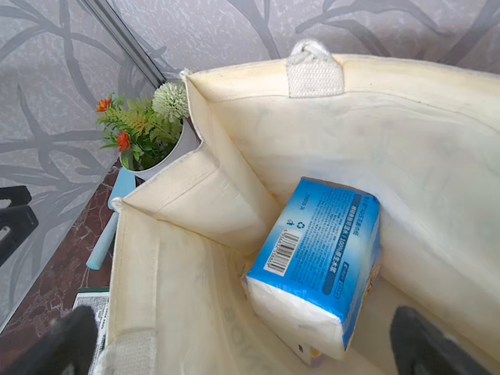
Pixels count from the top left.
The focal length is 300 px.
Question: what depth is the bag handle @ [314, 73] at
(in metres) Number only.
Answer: 0.204

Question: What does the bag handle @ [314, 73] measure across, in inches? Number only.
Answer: 1.4

